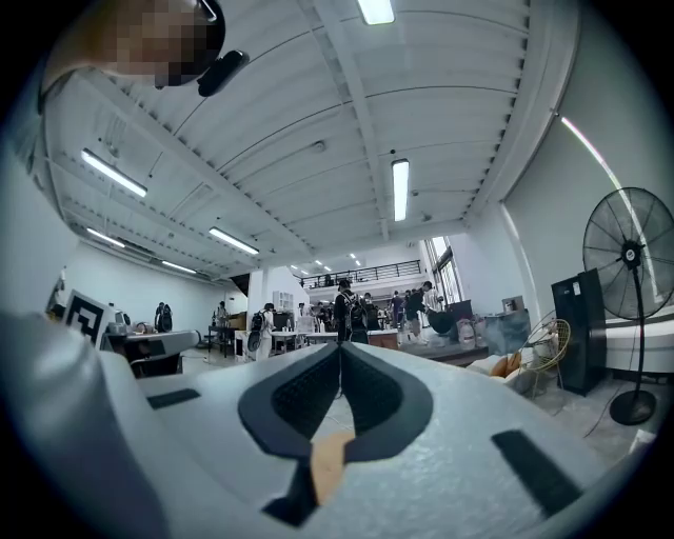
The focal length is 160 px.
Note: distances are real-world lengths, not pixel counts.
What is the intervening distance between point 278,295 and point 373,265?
382.1cm

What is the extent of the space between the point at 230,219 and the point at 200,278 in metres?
3.689

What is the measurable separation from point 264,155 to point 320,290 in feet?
16.012

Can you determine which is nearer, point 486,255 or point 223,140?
point 223,140

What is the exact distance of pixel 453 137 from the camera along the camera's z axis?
1.342 meters

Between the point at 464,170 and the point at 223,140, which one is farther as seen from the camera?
the point at 464,170

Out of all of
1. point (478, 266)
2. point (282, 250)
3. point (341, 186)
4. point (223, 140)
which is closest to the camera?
point (223, 140)

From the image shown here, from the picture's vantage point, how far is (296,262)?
4.224 metres

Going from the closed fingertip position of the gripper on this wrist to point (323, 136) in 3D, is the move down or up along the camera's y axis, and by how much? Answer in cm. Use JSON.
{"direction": "up", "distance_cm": 143.2}

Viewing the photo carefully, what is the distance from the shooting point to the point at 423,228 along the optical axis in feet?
10.829

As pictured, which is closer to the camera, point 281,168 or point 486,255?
point 281,168

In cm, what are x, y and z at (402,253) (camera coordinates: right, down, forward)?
(259.4, -46.7, 621.2)

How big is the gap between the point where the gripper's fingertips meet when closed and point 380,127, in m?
2.001

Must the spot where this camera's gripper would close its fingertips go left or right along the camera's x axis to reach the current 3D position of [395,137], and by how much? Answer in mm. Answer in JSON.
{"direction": "right", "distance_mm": 638}

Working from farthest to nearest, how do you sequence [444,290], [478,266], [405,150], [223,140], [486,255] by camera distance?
[444,290] > [478,266] > [486,255] > [405,150] > [223,140]

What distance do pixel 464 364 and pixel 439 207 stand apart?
2806mm

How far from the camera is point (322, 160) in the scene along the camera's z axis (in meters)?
1.732

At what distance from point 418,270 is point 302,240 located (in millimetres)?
4760

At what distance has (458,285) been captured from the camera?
4376 millimetres

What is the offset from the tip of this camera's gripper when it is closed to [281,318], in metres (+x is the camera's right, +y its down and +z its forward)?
(-1.476, 1.339, 3.737)

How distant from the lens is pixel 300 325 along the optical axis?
3.928 metres

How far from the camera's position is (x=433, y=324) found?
3.141 meters

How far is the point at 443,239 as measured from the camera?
4.970 meters

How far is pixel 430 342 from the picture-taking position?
3234 millimetres

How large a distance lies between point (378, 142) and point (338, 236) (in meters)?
2.242

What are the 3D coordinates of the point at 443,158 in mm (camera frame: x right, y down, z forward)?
(1391, -1413, 1650)

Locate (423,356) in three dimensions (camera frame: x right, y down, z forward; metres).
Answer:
(1.548, 1.682, 2.468)
